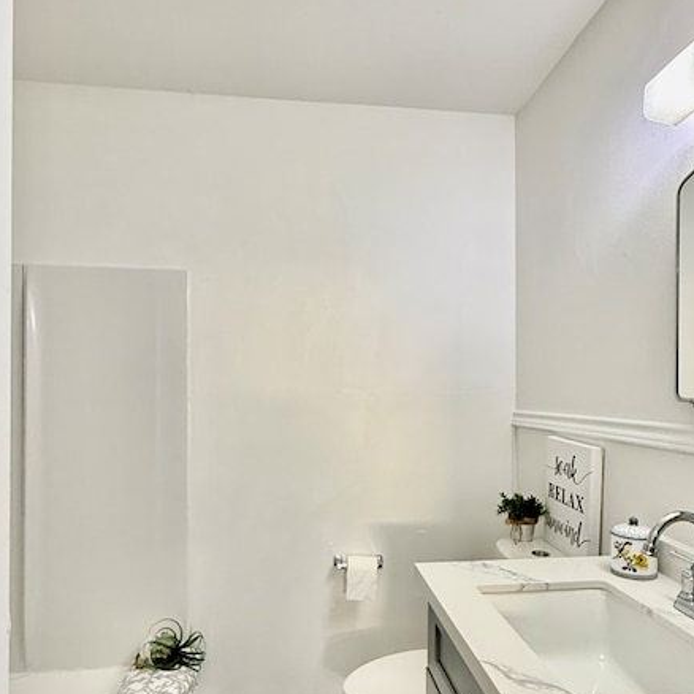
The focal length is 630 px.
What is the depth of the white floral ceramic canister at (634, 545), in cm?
145.3
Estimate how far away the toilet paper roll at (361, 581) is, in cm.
227.1
